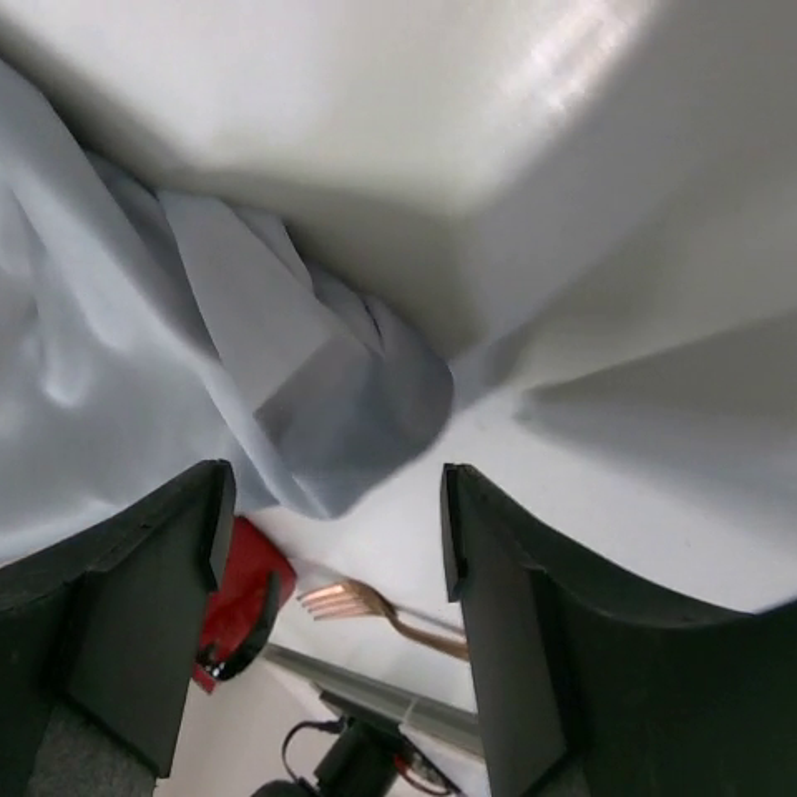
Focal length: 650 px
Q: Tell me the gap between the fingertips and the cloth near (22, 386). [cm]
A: 20.3 centimetres from the fingertips.
